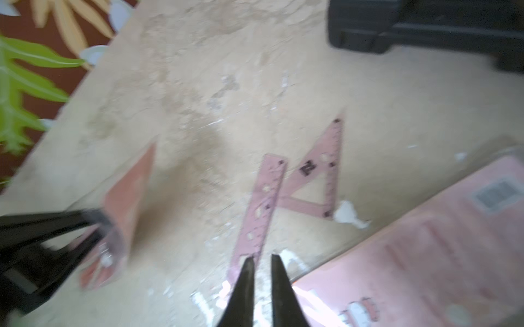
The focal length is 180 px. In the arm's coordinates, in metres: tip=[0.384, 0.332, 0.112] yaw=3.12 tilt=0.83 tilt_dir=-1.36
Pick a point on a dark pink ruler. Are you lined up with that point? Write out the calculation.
Dark pink ruler: pixel (250, 242)
Spot straight below the gripper: (286, 250)
Gap right in the image ~ -0.039 m
Gap up in the image ~ 0.007 m
Image right, in the arm's axes = (cos(yaw), sin(yaw)) = (cos(3.12), sin(3.12)) = (-1.000, 0.022)
Image up, in the arm's axes = (-sin(yaw), cos(yaw)) = (-0.022, -1.000)
Move = gap right * image right + gap up * image up = -0.039 * (-1.000, 0.022) + 0.007 * (-0.022, -1.000) = (0.039, -0.008) m
New position = tip + move = (0.384, 0.332) + (0.039, -0.008) = (0.423, 0.324) m
Length of the move = sqrt(0.039**2 + (-0.008)**2) = 0.040 m
Lined up (within 0.02 m)? 0.040 >= 0.02, so no
